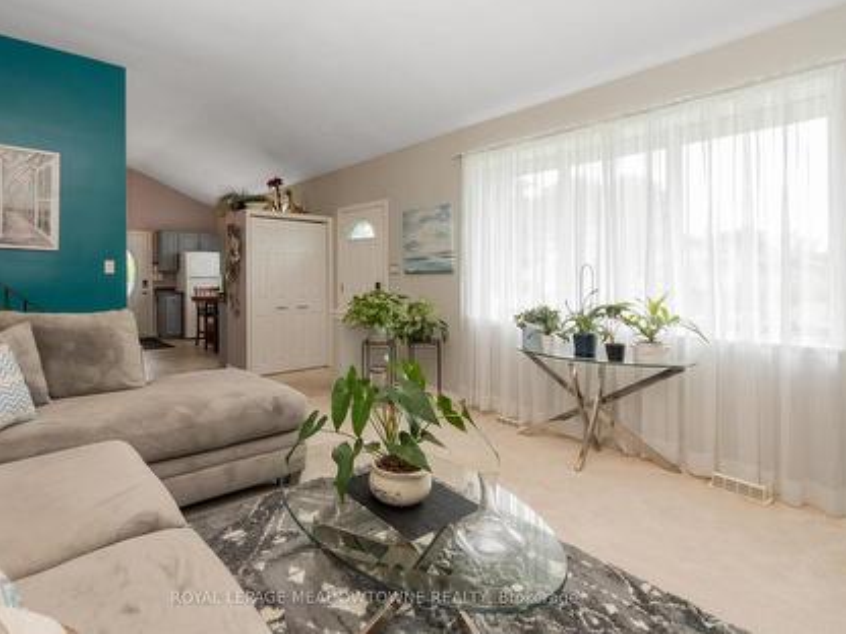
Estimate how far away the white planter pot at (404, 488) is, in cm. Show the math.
Endpoints: (367, 482), (431, 490)
Real span ≈ 21.0 cm
Apparent span = sqrt((431 - 367)^2 + (490 - 482)^2) = 64 px
Focal length ≈ 450 px
Distance from the camera = focal length * real span / apparent span = 450 * 21.0 / 64 = 147.7 cm
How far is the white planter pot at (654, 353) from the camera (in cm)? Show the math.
Endpoints: (632, 353), (671, 353)
Real span ≈ 22.5 cm
Apparent span = 671 - 632 = 39 px
Distance from the camera = focal length * real span / apparent span = 450 * 22.5 / 39 = 259.6 cm
